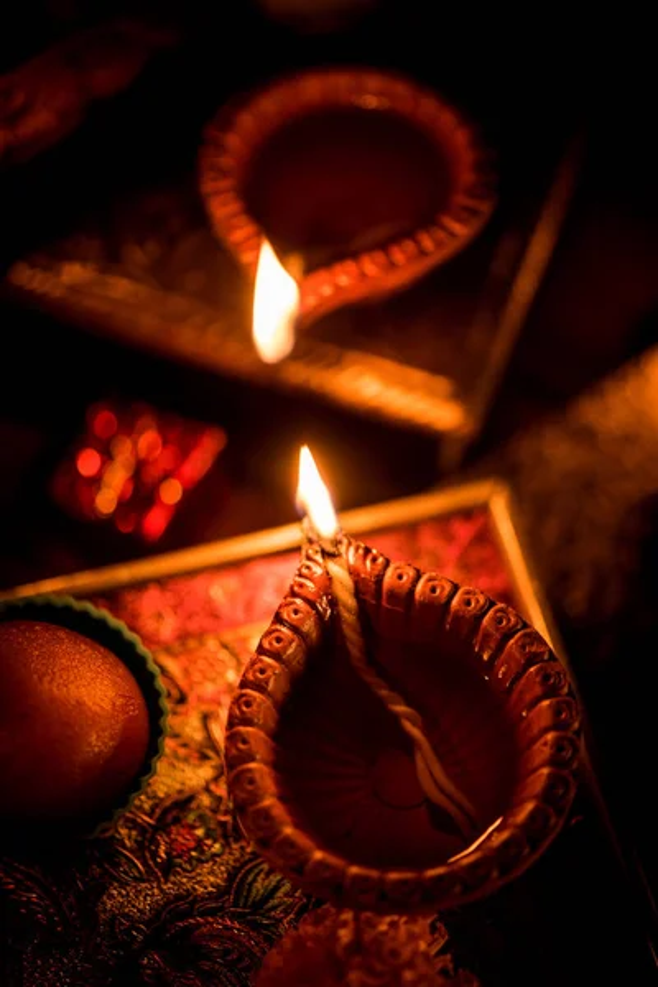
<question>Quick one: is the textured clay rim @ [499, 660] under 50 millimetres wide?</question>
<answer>No</answer>
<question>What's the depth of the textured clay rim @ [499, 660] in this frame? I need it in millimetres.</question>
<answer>312</answer>
